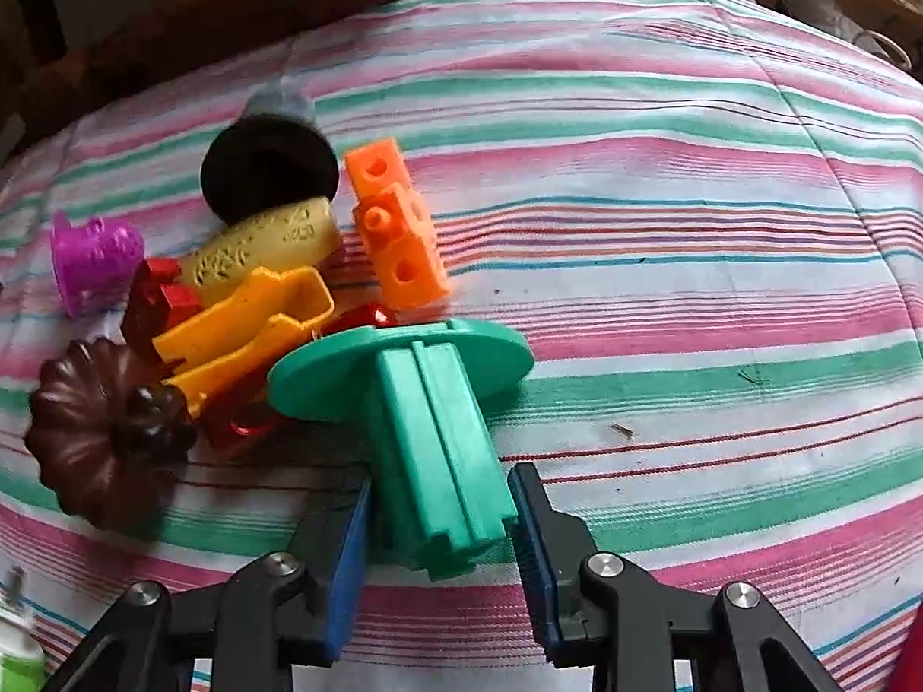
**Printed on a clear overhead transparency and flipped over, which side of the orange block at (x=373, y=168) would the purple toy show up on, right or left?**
right

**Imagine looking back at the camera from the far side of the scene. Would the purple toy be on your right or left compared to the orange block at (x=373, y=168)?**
right

